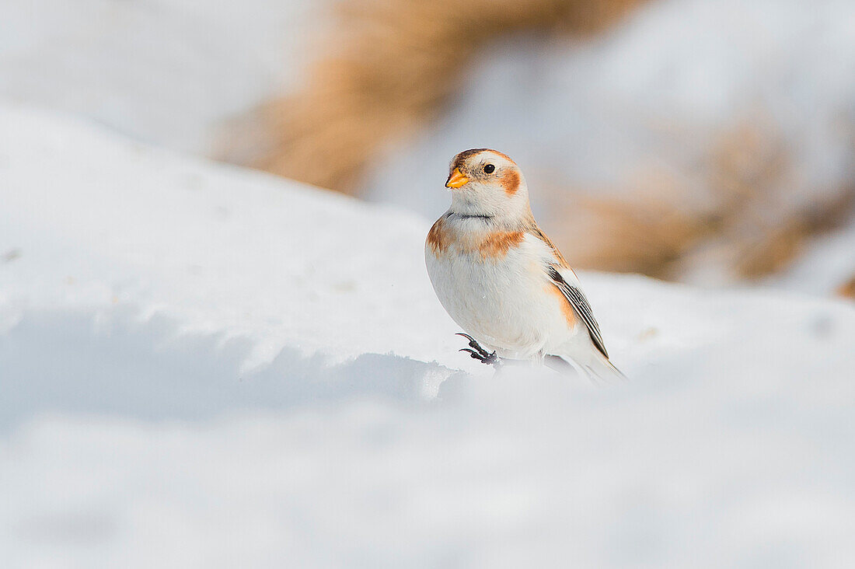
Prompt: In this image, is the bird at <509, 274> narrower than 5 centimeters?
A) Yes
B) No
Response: B

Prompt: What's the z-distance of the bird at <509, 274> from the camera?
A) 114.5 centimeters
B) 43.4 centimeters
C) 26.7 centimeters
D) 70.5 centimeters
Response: D

